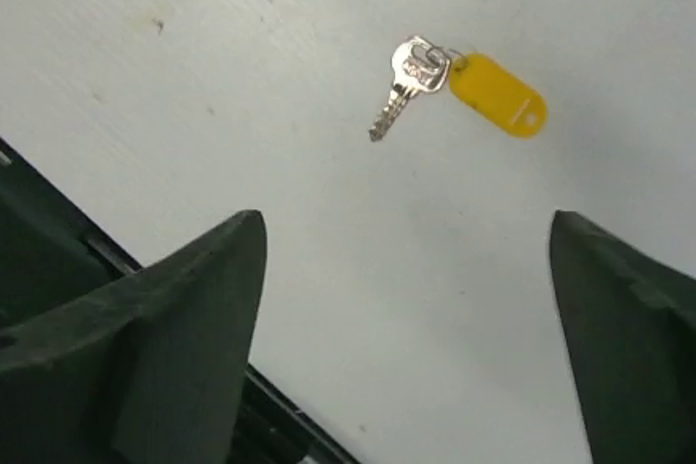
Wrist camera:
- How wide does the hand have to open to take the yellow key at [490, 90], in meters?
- 0.021 m
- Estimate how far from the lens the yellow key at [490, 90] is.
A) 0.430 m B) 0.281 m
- B
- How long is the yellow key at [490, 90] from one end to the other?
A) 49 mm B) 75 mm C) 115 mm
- A
